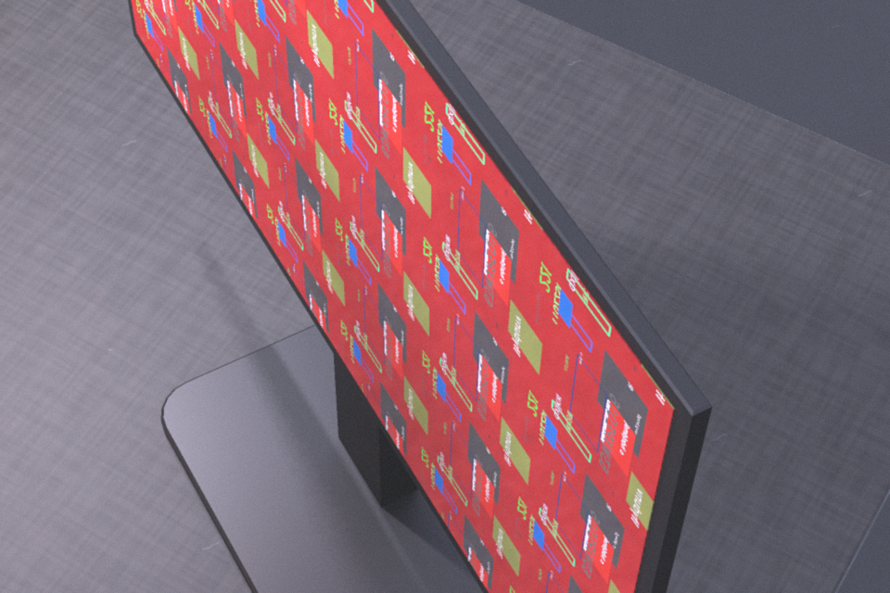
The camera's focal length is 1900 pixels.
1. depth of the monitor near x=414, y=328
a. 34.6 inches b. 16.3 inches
a
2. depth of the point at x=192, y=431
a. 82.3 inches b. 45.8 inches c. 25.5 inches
b
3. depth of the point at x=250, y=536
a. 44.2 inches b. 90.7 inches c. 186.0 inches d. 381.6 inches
a
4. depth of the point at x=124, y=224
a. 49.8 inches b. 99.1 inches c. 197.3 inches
a
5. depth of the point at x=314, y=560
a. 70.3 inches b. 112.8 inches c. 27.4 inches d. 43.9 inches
d
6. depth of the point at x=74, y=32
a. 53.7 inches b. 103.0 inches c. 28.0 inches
a
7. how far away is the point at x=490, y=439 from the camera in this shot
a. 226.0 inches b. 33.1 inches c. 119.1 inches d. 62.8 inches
b
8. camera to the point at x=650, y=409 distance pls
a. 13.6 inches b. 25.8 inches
b
